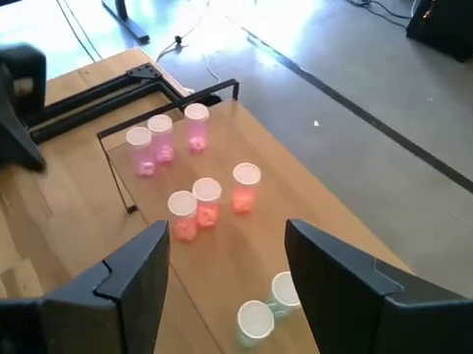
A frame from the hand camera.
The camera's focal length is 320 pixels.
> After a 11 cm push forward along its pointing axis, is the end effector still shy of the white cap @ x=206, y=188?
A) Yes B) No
A)
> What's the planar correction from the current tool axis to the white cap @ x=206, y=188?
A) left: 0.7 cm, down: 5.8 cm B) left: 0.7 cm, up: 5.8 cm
A)
